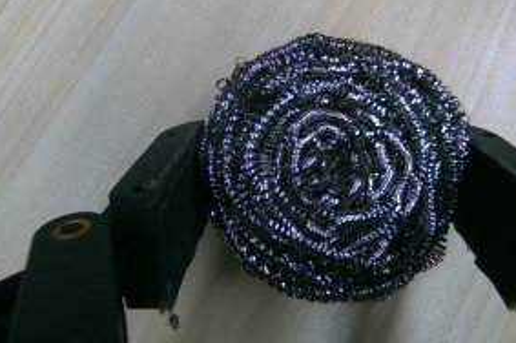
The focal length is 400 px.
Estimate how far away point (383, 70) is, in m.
0.080
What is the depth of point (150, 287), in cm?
6.7
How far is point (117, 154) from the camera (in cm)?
11.3
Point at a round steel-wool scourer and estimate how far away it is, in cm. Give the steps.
Location: (334, 143)
Opposite edges: (203, 140), (455, 199)
Apparent size = √((455 − 203)² + (199 − 140)²) = 259 px
True size ≈ 5.3 cm
Distance = focal length × true size ÷ apparent size = 400 × 5.3 ÷ 259 = 8.2 cm
